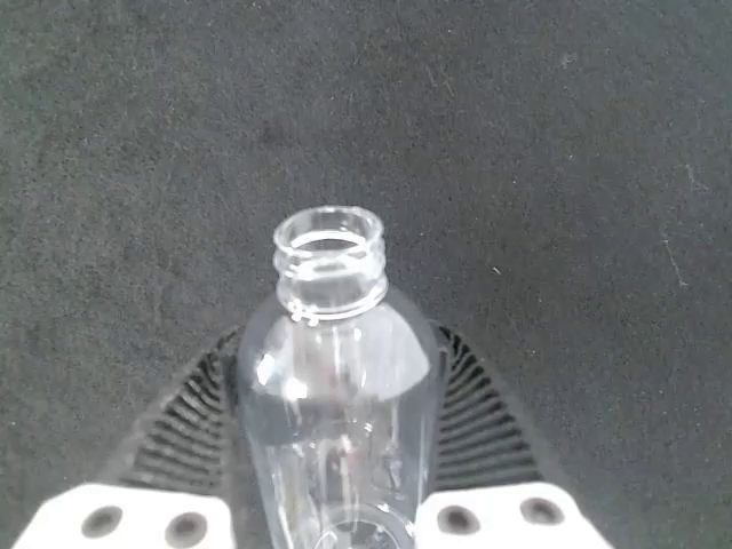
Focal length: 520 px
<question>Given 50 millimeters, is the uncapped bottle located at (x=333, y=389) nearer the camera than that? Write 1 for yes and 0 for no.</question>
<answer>0</answer>
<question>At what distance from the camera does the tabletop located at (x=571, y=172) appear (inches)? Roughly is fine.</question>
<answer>8 inches</answer>
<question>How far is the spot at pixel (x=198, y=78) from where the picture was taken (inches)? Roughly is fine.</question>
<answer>8 inches</answer>
